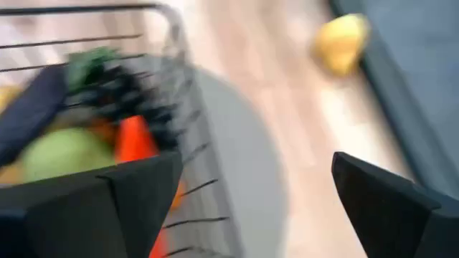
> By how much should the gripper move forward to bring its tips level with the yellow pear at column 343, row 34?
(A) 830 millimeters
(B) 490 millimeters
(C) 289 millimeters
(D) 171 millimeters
C
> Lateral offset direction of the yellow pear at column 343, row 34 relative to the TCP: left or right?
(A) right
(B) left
A
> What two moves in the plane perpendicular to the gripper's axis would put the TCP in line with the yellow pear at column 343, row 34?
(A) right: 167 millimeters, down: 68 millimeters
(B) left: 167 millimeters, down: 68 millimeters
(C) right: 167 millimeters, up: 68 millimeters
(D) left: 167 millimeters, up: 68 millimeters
C
